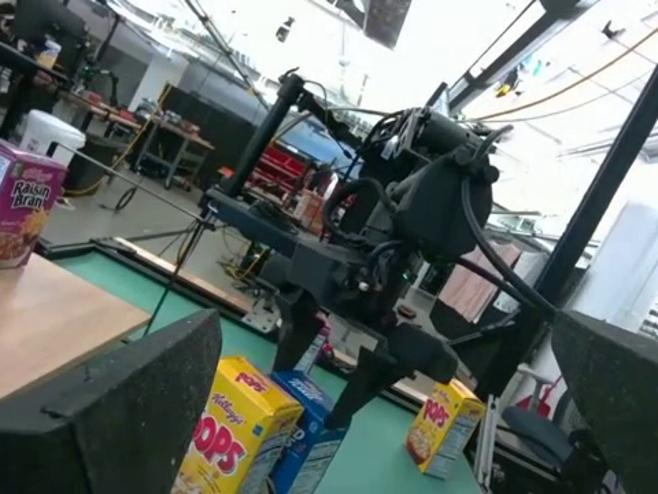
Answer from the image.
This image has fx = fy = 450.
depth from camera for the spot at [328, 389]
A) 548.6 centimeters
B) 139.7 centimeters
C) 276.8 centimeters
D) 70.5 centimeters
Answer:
D
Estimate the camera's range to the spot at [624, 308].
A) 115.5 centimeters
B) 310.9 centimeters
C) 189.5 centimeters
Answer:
B
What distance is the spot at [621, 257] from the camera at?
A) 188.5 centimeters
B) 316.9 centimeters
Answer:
B
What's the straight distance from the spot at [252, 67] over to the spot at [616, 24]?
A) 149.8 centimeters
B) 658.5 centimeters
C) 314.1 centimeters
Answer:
C
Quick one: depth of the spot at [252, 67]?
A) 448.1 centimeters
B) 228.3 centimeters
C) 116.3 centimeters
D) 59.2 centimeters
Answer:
A
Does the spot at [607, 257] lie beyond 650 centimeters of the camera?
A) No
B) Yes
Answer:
A
